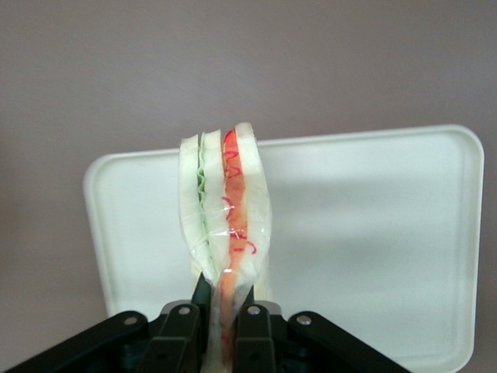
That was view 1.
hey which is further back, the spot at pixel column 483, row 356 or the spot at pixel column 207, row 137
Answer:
the spot at pixel column 483, row 356
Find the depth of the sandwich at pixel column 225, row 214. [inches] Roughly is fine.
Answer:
approximately 6in
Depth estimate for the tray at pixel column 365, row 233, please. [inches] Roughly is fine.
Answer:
approximately 12in
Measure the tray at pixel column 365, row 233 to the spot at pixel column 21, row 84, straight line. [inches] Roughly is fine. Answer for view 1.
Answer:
approximately 14in
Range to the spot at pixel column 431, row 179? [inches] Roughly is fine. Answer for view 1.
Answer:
approximately 11in
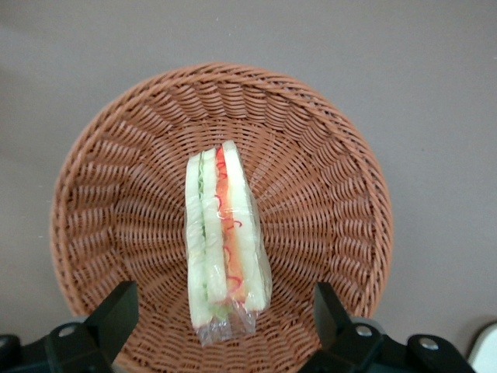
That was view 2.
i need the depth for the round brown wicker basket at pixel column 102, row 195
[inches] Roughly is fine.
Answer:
approximately 11in
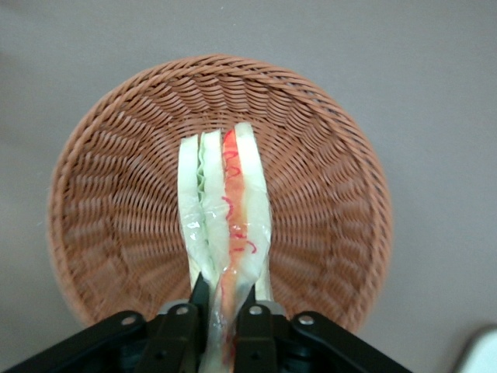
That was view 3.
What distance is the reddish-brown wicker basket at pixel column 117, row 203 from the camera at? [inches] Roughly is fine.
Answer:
approximately 12in
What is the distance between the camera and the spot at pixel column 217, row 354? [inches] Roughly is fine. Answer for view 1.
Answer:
approximately 5in
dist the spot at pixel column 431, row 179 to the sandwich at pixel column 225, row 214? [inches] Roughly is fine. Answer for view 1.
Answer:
approximately 9in
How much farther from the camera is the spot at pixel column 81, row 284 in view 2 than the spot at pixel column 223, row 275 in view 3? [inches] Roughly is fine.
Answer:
5in
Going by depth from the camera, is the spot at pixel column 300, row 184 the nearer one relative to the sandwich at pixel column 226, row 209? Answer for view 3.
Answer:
no
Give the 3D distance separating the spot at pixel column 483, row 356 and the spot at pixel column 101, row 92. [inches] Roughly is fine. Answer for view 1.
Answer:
approximately 19in
